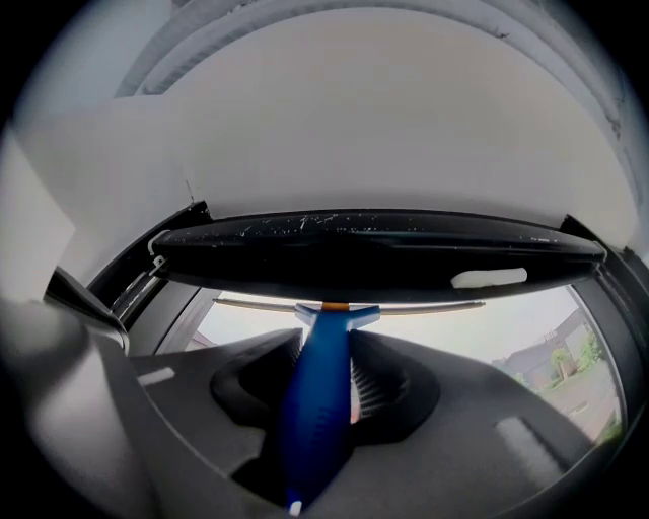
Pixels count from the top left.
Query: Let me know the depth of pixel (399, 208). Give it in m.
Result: 0.220 m.
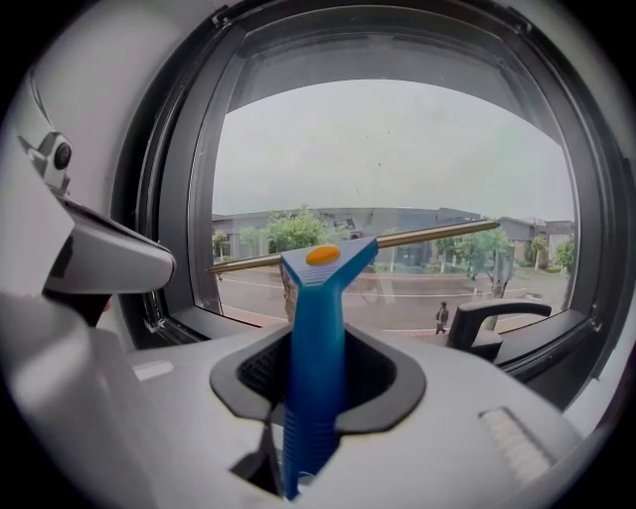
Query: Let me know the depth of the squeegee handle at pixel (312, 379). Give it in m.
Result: 0.060 m.
